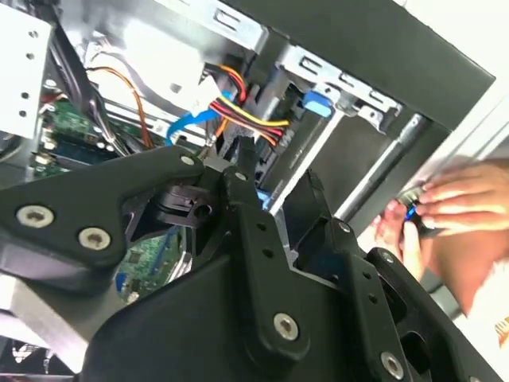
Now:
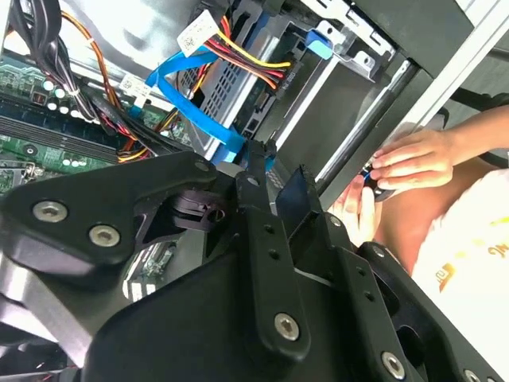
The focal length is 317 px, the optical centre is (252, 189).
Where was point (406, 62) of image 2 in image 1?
[416, 116]
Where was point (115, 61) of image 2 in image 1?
[157, 104]
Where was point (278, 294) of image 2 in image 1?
on the gripper
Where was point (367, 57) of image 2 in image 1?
[372, 111]
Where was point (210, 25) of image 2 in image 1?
[213, 89]
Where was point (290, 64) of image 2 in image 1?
[288, 122]
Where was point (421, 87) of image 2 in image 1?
[436, 140]
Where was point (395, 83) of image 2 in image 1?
[406, 136]
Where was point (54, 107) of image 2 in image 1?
[102, 145]
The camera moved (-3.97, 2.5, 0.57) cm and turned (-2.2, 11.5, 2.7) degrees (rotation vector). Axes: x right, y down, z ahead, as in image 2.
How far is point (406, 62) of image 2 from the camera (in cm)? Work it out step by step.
In image 1: (416, 116)
Lens distortion: small
With the camera's turn undone = (416, 116) rotated by (2.2, -11.5, -2.7) degrees = (340, 103)
Disparity in x = 340 - 406 = -66 px
Pixels from centre = 340 - 252 = 88 px
Depth = (focal length * move right - pixels from centre * move ahead) / disparity = (317 * (-3.97) - 88 * 0.57) / (-66) = (-1258.49 - 50.16) / (-66) = -1308.65 / (-66) = 19.8 cm
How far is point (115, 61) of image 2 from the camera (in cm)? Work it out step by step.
In image 1: (157, 104)
Lens distortion: small
With the camera's turn undone = (157, 104) rotated by (2.2, -11.5, -2.7) degrees = (76, 89)
Disparity in x = 76 - 115 = -39 px
Pixels from centre = 76 - 252 = -176 px
Depth = (focal length * move right - pixels from centre * move ahead) / disparity = (317 * (-3.97) - (-176) * 0.57) / (-39) = (-1258.49 - (-100.32)) / (-39) = -1158.17 / (-39) = 29.7 cm
